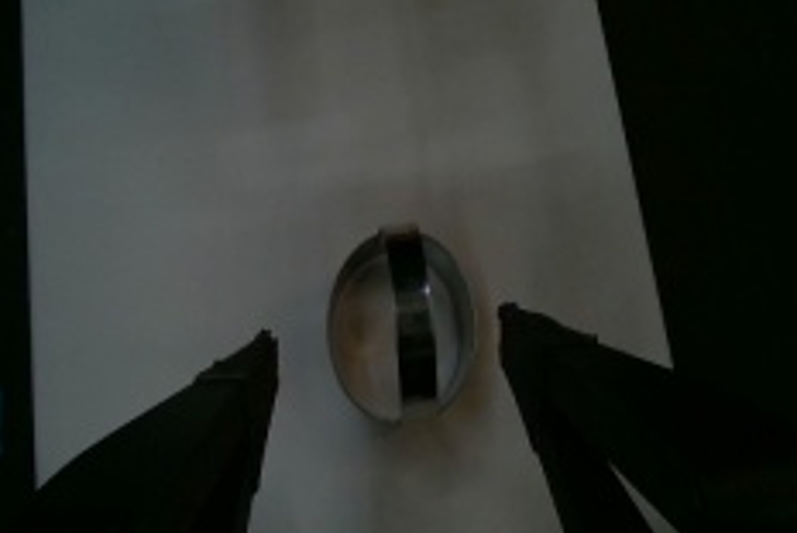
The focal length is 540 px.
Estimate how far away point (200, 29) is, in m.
0.276
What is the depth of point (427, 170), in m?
0.266
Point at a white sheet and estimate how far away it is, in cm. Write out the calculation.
Position in the image: (283, 125)
Edge pixels: (33, 295), (651, 273)
Size in the image = √((651 − 33)² + (295 − 273)²) = 618 px
True size ≈ 29.6 cm
Distance from the camera = focal length × true size ÷ size in the image = 540 × 29.6 ÷ 618 = 25.9 cm
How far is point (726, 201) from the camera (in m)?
0.271
